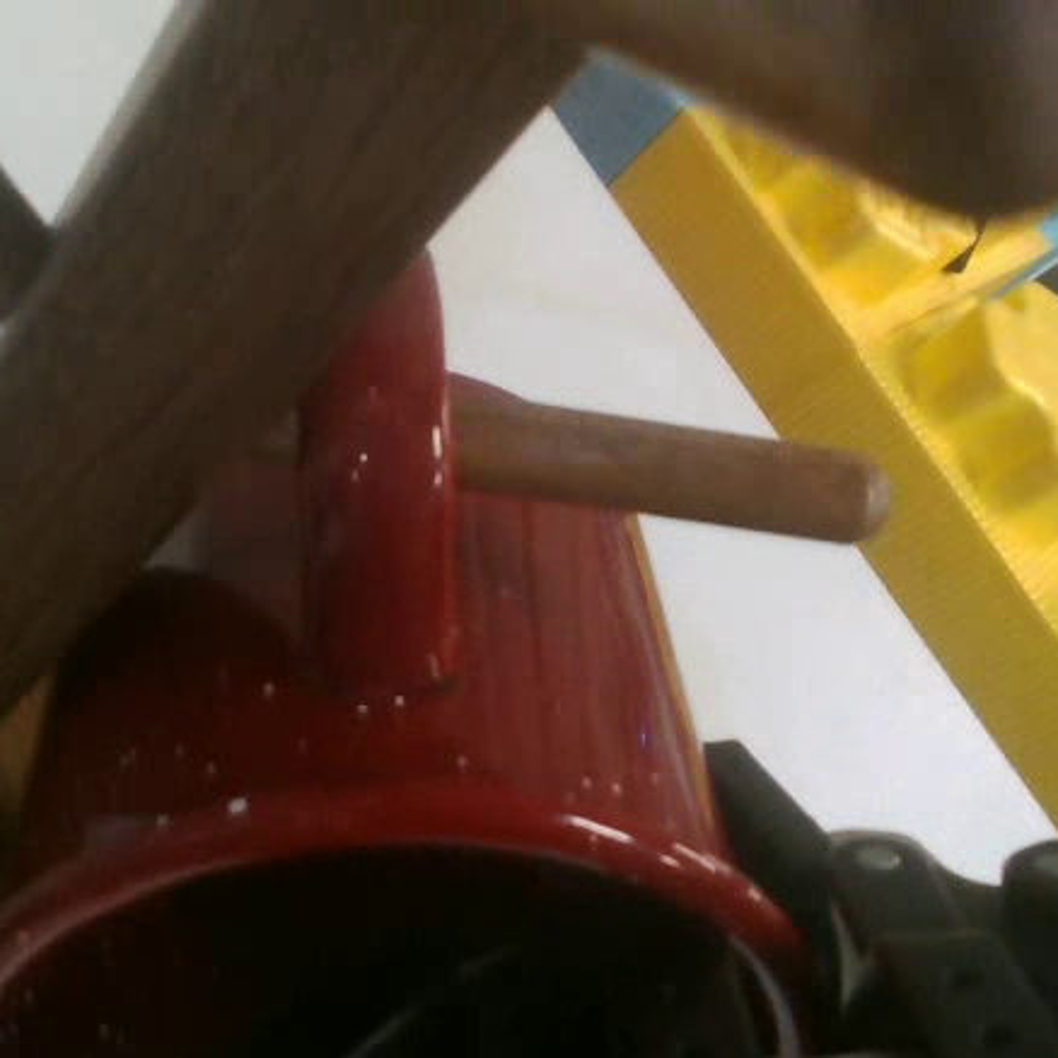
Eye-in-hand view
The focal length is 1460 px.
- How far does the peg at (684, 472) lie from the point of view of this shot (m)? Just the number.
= 0.141
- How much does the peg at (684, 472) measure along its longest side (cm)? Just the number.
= 4.2
